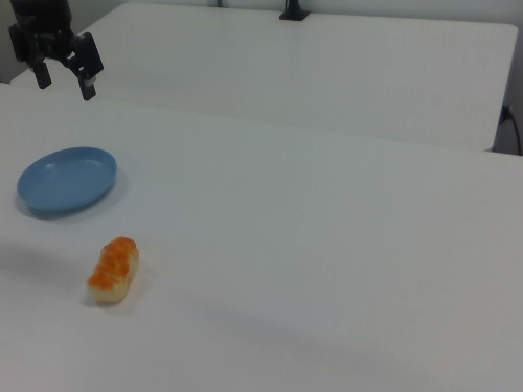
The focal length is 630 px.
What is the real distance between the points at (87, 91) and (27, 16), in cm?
13.8
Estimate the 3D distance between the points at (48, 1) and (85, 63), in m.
0.096
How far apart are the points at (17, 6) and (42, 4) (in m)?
0.037
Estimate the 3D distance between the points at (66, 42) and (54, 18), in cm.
3.8
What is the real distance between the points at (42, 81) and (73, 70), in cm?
9.3
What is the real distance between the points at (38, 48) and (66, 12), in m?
0.074
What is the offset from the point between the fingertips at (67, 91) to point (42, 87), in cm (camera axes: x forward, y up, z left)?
1.4, 0.8, 4.2
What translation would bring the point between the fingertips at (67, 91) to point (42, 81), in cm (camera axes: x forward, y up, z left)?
1.1, 1.7, 4.1
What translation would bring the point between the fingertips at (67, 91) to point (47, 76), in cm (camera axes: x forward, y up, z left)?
1.8, 2.4, 3.5
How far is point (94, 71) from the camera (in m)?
0.899
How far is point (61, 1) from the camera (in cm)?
86.6
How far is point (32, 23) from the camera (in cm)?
86.2
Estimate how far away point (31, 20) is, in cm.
85.9
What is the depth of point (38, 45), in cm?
90.9
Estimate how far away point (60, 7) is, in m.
0.865
